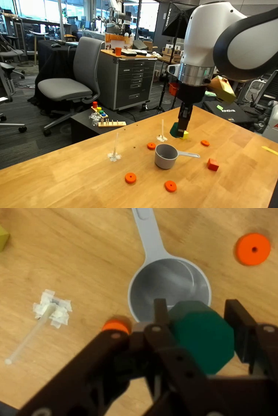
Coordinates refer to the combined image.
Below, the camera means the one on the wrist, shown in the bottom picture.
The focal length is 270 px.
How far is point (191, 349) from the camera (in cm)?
14.6
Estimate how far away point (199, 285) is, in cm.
30.6
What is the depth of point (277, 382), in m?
0.085
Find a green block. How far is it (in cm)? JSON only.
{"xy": [204, 344], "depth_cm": 14.6}
